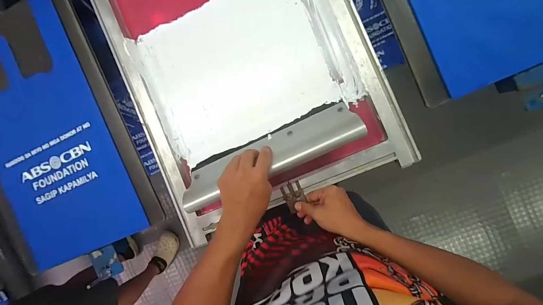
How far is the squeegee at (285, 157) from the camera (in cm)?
46.6
